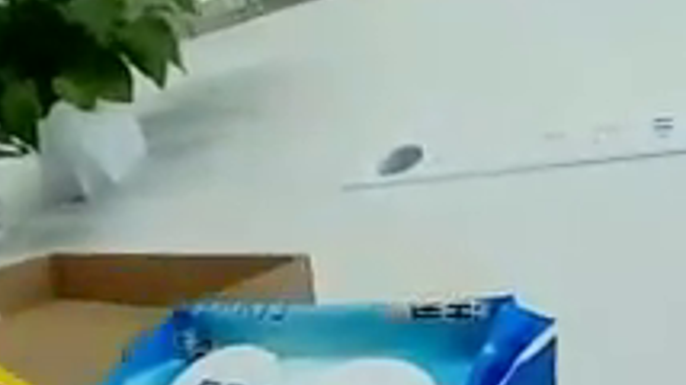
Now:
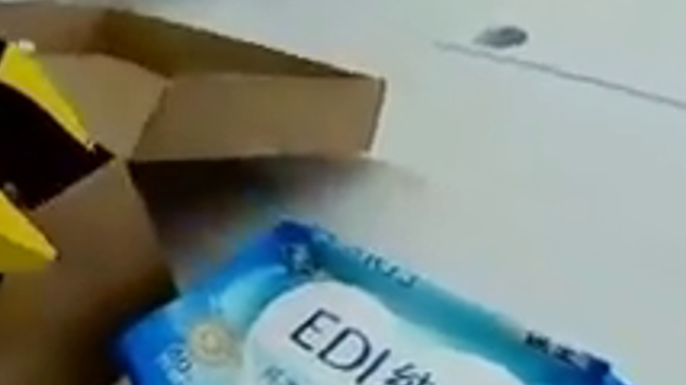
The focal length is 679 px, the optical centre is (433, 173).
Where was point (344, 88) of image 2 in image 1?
[276, 274]
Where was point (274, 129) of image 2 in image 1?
hidden
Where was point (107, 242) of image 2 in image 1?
out of view
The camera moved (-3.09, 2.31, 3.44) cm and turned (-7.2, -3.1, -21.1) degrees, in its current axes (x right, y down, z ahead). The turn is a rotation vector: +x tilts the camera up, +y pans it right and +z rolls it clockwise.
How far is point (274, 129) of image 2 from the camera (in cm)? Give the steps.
Same point in image 1: hidden, so can't triangulate
Depth by eye: about 30.1 cm
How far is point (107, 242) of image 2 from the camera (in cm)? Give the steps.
Same point in image 1: out of view, so can't triangulate
Depth by eye: about 24.4 cm
